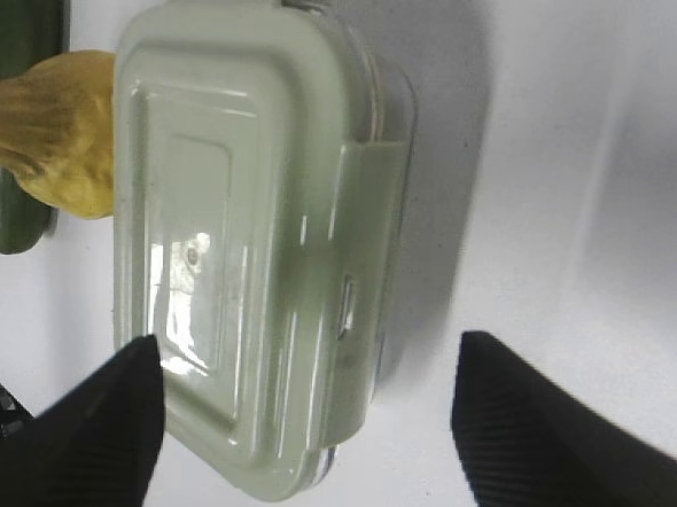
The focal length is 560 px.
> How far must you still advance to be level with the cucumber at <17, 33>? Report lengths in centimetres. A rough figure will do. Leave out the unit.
23
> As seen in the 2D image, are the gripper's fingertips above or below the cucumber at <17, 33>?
below
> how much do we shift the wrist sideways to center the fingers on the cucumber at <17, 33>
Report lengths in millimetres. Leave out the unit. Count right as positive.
-148
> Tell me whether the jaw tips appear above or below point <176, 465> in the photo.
above
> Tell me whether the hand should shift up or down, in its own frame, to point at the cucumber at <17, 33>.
up
